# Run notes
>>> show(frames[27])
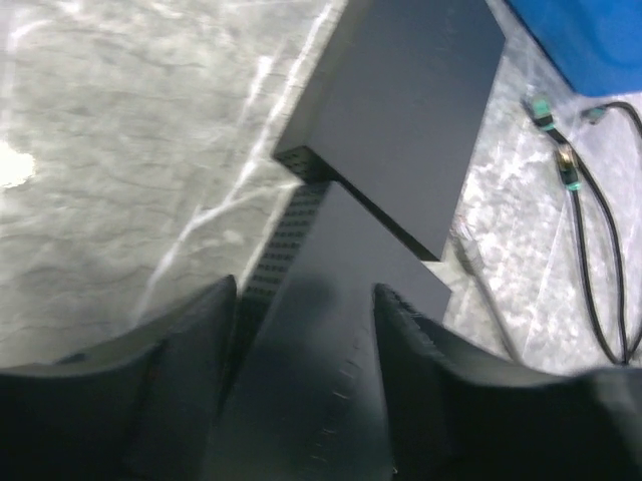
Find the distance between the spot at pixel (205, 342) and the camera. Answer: 10.8 centimeters
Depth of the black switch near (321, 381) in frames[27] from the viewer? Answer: 15.1 centimeters
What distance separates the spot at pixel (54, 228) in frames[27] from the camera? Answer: 11.7 centimeters
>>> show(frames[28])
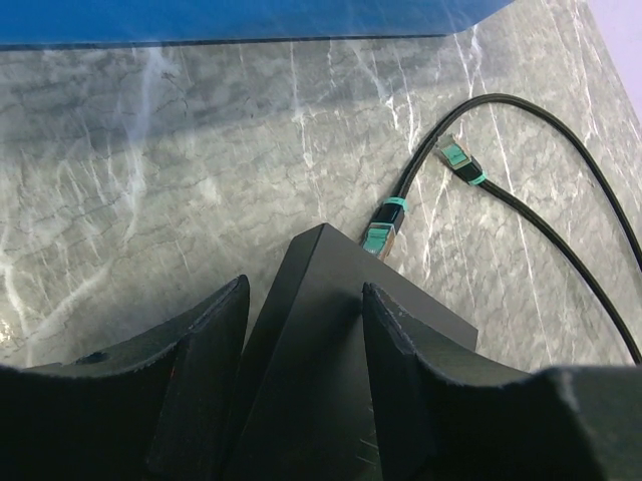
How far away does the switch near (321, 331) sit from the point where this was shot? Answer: 14.0 centimeters
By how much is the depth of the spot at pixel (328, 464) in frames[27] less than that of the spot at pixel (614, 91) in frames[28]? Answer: 35.6 centimeters
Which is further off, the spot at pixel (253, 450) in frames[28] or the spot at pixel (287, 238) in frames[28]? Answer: The spot at pixel (287, 238) in frames[28]
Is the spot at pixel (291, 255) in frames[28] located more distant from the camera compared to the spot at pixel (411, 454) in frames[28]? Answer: Yes
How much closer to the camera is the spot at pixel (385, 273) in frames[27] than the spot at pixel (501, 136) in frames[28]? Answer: 13.0 centimeters
